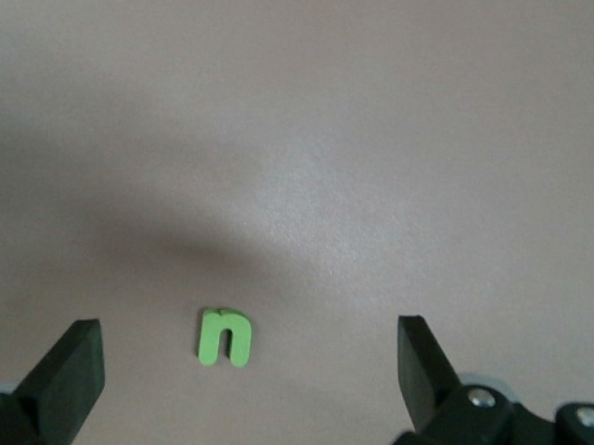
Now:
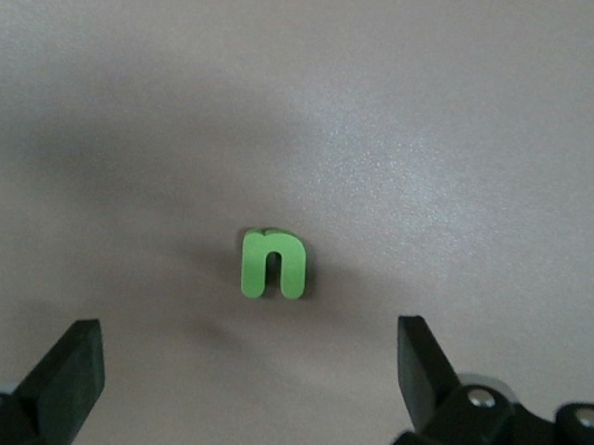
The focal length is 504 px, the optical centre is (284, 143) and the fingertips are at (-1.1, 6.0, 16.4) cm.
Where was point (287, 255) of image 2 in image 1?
[237, 332]
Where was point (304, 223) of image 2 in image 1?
[253, 302]
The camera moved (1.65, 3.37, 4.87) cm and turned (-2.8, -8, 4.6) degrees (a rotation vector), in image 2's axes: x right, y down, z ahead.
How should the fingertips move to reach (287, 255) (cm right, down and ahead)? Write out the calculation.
Same point in image 1: (237, 332)
Lens distortion: small
With the camera's turn undone = (237, 332) rotated by (2.8, 8, -4.6) degrees = (322, 304)
Parallax in y = 304 - 255 = 49 px
Pixels from centre = 304 - 143 = 161 px
Depth = (focal length · move down - pixels from centre · move ahead) / parallax = (504 · 3.37 - 161 · 4.87) / 49 = (1698.48 - 784.07) / 49 = 914.41 / 49 = 18.7 cm
Right of the camera = (x - centre x) · depth / focal length = (287 - 284) · 18.7 / 504 = 0.1 cm
Down from the camera = (y - centre y) · depth / focal length = (255 - 143) · 18.7 / 504 = 4.2 cm
From the fingertips = (right, down, depth) - fingertips = (0.1, 4.2, 18.7) - (-1.1, 6.0, 16.4) = (1.2, -1.8, 2.3) cm
Would closing now pinch that exact spot? no
